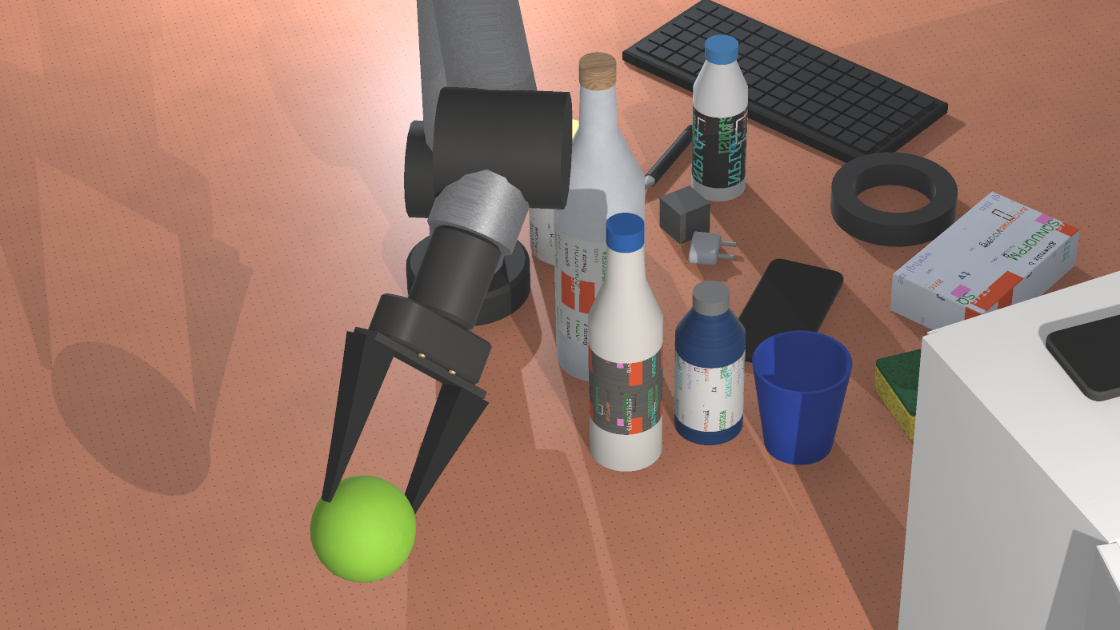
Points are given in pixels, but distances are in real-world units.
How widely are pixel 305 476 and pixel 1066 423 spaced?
714 mm

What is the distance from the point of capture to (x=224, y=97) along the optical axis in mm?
2689

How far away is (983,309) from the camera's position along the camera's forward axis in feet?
7.679

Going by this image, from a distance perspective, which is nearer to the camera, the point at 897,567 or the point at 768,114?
the point at 897,567

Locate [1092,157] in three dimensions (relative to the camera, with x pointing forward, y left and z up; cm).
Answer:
(258.5, -50.3, 14.9)

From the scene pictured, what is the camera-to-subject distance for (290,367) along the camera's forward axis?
7.748ft

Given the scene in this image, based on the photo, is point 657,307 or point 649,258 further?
point 649,258

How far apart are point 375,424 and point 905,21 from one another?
795mm

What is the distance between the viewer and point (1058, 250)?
240.9cm

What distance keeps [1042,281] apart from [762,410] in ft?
1.087

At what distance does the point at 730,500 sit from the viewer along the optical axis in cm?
221.8

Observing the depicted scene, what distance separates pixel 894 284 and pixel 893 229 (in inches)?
3.77

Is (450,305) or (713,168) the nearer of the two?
(450,305)

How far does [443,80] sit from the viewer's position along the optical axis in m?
2.268

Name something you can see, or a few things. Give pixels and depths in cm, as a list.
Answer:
- block (684,214): 247.1 cm
- marker (669,157): 257.6 cm

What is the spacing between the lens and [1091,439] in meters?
1.776

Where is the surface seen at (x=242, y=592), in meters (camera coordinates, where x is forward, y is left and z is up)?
(2.145, 0.249, -0.218)

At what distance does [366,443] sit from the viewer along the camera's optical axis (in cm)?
228.2
